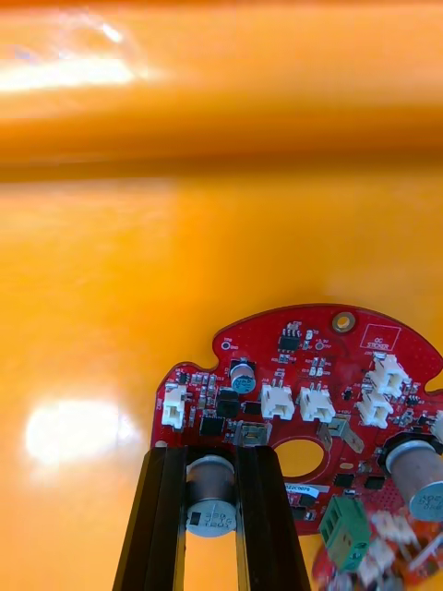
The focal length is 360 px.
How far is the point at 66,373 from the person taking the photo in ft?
0.458

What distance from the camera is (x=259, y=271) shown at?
130 mm

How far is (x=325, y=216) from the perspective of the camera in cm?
12.5

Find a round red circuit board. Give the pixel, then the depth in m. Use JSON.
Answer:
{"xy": [305, 388], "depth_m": 0.118}

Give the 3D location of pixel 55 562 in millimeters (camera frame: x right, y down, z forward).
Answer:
(-76, 133, 173)

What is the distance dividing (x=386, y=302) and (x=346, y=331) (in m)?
0.037

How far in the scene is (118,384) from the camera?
142 mm

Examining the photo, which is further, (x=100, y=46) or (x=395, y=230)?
(x=395, y=230)

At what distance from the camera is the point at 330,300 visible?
0.135m

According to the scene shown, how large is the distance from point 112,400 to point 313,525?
0.309 feet

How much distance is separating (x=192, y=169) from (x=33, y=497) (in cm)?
15.6

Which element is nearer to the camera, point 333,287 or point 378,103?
point 378,103

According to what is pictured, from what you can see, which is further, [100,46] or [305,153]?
[305,153]

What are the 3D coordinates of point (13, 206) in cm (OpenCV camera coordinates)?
(-6.6, -2.6, 11.8)

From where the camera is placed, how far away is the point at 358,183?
4.77 inches

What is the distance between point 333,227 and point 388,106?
0.066 metres

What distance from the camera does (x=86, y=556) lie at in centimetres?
17.3

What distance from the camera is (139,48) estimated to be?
2.16 inches
